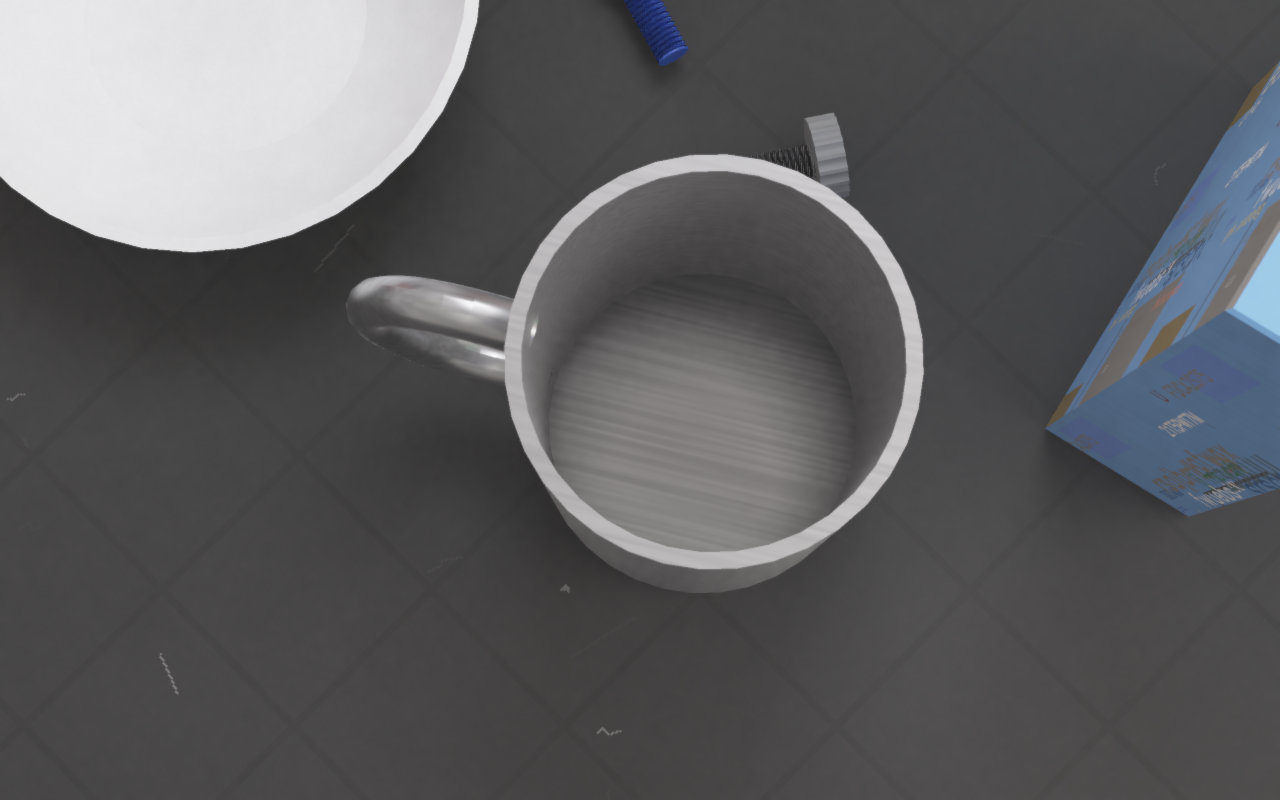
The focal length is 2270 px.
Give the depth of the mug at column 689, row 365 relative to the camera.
51 centimetres
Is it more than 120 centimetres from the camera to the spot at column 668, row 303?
no
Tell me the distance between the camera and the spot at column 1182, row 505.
50 centimetres
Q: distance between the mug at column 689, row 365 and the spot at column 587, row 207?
11 centimetres
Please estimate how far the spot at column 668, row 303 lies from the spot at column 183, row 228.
11 centimetres
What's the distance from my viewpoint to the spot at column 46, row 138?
50 centimetres
